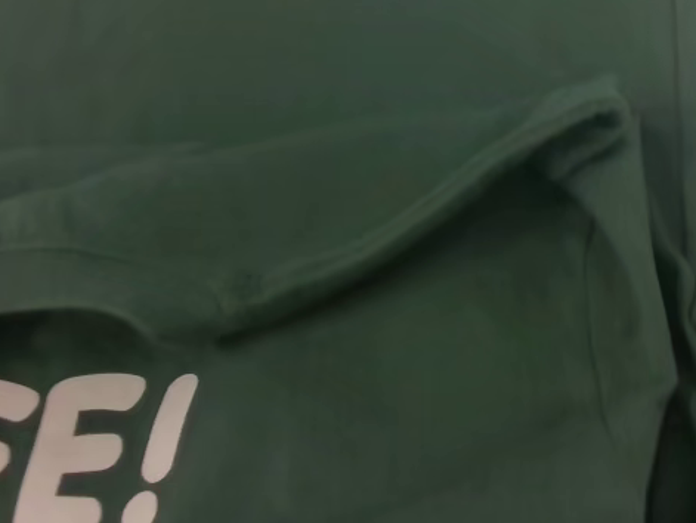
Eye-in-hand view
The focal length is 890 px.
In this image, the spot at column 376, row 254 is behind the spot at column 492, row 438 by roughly 0.04 meters.
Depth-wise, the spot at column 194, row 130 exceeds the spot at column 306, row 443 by 0.09 meters.
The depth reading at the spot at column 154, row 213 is 0.34 meters.
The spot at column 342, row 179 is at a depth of 0.33 meters.
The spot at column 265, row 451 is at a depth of 0.28 meters.
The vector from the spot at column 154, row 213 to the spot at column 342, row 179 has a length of 0.07 meters.
